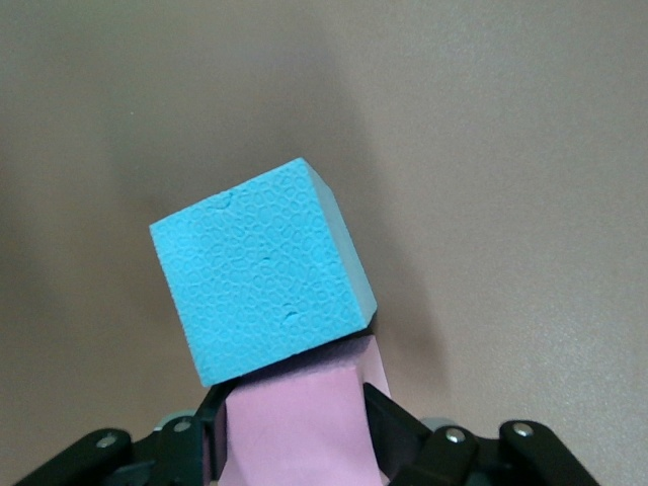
deeper of the pink block at 294,420 and the spot at pixel 357,171 = The spot at pixel 357,171.
